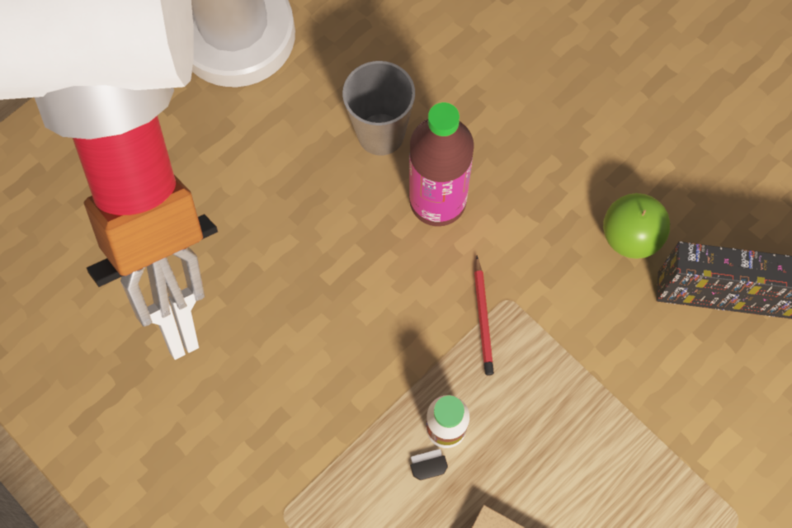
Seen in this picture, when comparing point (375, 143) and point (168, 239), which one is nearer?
point (168, 239)

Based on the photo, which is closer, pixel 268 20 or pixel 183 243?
pixel 183 243

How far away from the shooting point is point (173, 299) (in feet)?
2.552

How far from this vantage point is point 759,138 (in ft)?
4.082

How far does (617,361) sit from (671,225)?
0.175m

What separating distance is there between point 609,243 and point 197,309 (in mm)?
462

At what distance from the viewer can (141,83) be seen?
0.621 meters

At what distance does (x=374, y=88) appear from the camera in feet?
3.965

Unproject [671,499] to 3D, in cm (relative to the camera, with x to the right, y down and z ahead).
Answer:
(28.7, 24.5, 110.7)

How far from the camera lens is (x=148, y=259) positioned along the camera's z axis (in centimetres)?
72.4

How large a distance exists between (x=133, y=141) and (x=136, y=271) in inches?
4.52

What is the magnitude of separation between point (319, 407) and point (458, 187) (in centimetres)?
27.9

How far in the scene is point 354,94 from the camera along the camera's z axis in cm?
119.1

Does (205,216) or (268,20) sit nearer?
(205,216)

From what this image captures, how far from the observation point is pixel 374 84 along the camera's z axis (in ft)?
3.942

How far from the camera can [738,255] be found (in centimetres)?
109.3

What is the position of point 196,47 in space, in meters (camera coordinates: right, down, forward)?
(-0.235, -0.255, 1.252)
